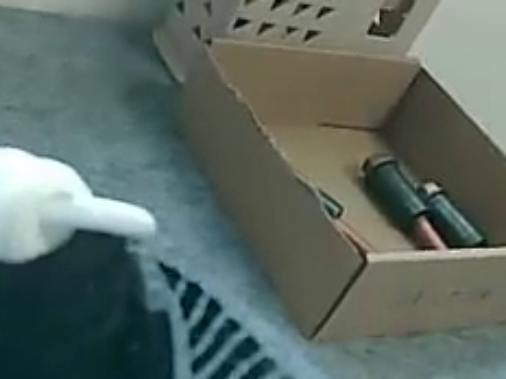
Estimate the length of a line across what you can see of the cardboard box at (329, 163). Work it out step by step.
Real size ≈ 18.8 cm
Edge pixels: (215, 41), (479, 323)
Apparent size = sqrt((479 - 215)^2 + (323 - 41)^2) = 386 px
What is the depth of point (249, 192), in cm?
46.1
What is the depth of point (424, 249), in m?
0.51
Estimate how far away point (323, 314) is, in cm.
41.5
